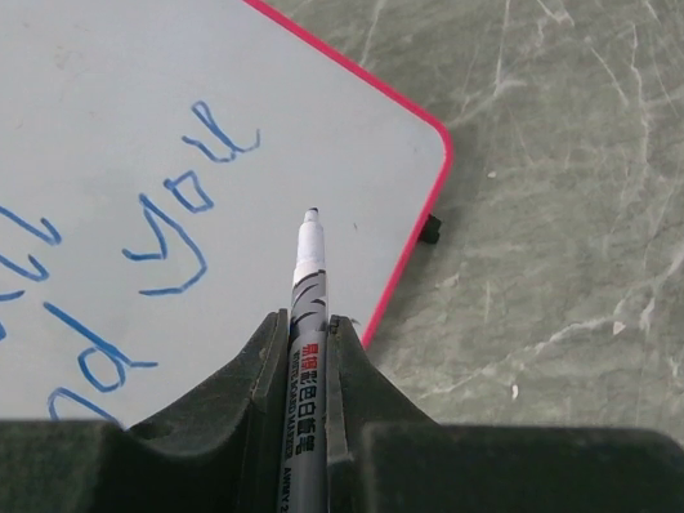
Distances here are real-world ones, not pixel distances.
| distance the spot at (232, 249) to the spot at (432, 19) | 10.8 inches |
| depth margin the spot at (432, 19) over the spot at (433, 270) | 2.9 inches |
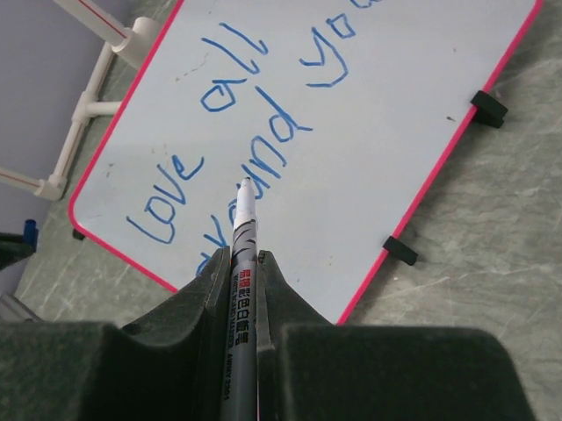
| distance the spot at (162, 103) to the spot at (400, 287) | 11.6 inches |
